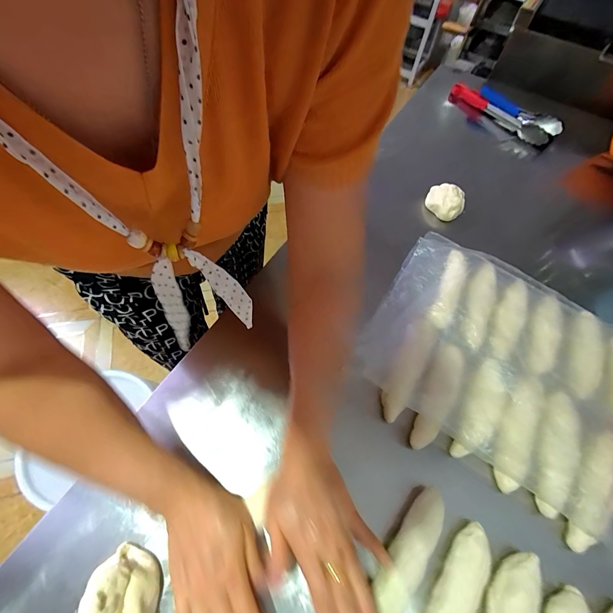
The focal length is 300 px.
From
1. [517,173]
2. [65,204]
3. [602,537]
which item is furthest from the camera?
[517,173]

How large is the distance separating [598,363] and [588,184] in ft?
1.927

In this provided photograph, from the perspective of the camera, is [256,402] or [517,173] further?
[517,173]

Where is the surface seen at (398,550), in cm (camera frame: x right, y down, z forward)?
(10.2, 26.9, 33.1)

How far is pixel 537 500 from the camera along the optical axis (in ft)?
1.213

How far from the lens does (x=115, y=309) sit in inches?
21.26

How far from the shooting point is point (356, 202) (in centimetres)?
26.3

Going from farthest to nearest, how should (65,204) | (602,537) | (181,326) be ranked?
(602,537) > (181,326) > (65,204)

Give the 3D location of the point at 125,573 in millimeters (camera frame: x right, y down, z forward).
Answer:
(-179, 263, 296)

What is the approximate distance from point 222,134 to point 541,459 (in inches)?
19.59

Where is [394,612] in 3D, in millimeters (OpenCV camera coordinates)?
(88, 307, 300)

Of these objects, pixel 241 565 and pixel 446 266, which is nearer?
pixel 241 565

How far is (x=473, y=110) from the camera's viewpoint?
2.570 feet

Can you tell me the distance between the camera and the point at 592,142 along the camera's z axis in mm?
773

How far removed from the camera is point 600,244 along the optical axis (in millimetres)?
708

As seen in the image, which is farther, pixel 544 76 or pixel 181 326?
pixel 544 76

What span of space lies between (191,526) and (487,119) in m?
1.026

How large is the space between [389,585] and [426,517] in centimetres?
7.5

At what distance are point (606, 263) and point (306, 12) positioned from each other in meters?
0.844

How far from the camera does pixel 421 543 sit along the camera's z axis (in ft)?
1.076

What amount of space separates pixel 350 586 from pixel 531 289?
499mm

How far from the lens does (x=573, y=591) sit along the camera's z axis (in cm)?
32.6

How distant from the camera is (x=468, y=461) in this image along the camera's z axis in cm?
43.1
